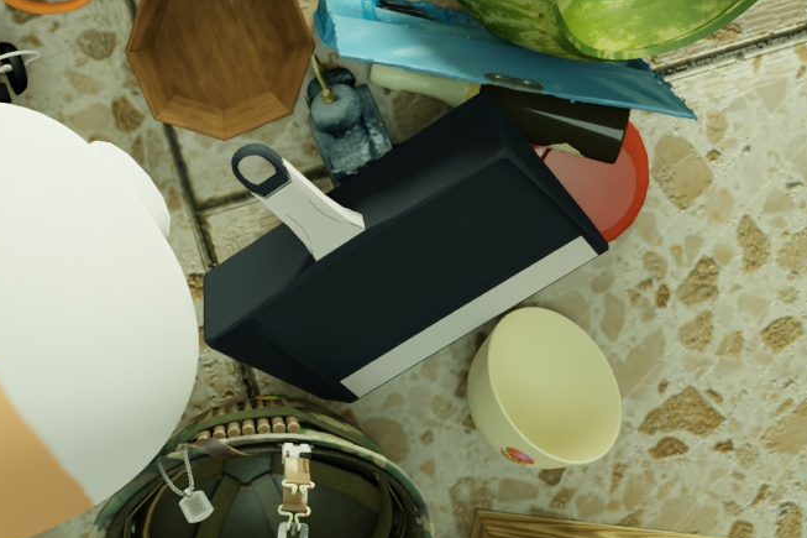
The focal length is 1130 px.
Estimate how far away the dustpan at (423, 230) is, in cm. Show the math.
Edge pixels: (225, 355), (625, 113)
Actual size ≈ 30.3 cm
Apparent size = sqrt((625 - 225)^2 + (355 - 113)^2) = 468 px
Depth = focal length * actual size / apparent size = 1130 * 30.3 / 468 = 73.2 cm
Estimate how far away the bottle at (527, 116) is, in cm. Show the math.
Edge pixels: (371, 84), (628, 134)
Actual size ≈ 18.6 cm
Apparent size = sqrt((628 - 371)^2 + (134 - 84)^2) = 262 px
Depth = focal length * actual size / apparent size = 1130 * 18.6 / 262 = 80.2 cm
